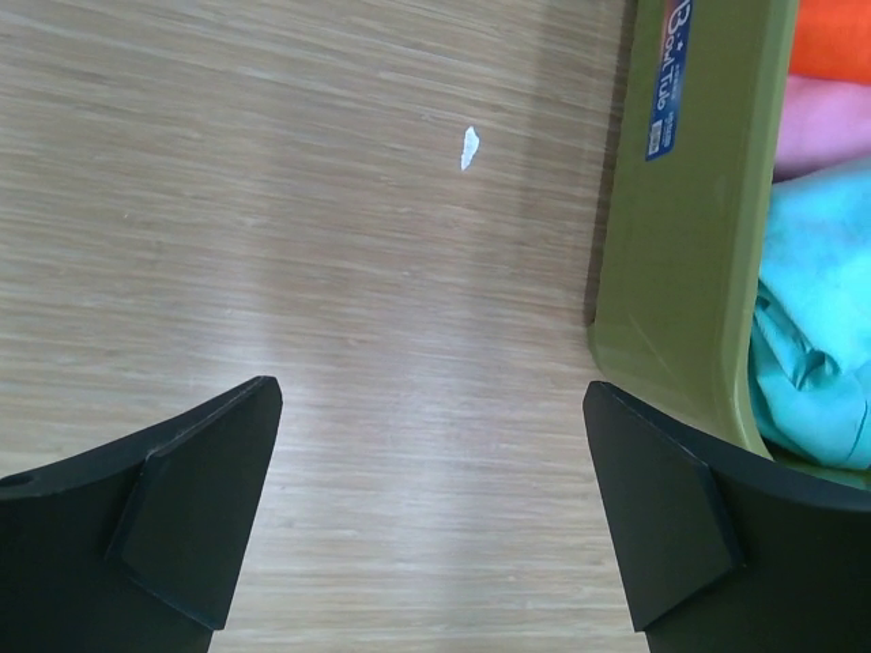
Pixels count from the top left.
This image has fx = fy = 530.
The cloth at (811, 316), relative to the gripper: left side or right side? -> Right.
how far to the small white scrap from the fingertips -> 25.3 centimeters.
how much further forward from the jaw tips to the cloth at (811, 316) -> 7.1 centimeters.
